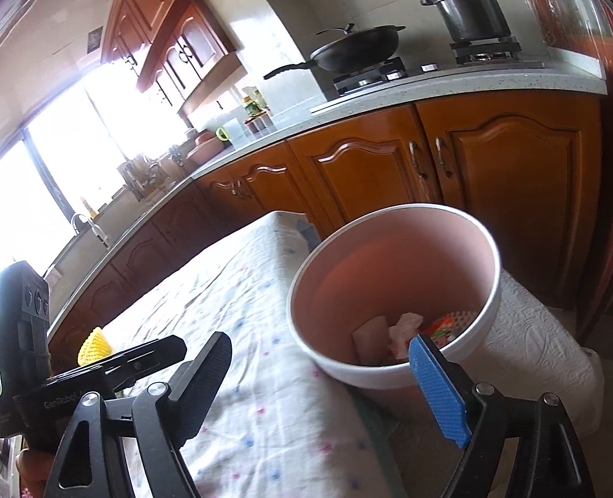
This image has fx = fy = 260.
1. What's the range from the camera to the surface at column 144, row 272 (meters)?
~1.29 m.
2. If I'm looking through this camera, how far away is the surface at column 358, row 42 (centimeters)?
~60 cm.
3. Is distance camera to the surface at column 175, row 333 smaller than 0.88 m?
Yes.
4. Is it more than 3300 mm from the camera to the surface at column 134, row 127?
No.
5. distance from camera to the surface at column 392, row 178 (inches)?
~27 in.
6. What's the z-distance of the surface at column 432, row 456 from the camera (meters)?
~0.22 m.
